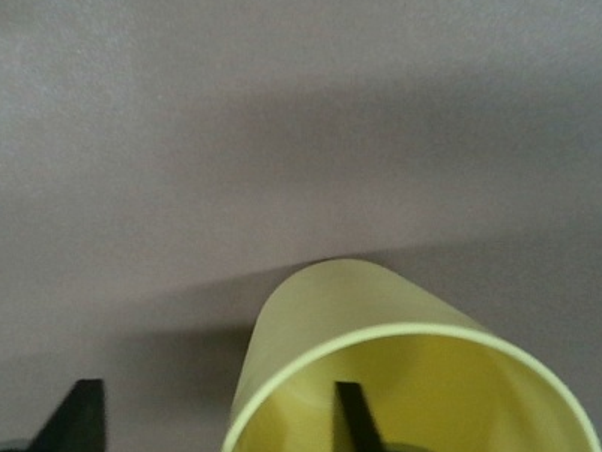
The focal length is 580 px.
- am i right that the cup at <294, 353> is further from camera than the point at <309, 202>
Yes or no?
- no
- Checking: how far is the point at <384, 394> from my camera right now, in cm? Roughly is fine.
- 19 centimetres
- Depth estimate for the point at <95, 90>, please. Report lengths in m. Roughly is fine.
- 0.17 metres
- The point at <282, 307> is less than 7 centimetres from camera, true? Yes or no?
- no
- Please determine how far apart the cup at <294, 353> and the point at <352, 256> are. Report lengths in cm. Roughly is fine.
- 9 centimetres
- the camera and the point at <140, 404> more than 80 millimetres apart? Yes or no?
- yes
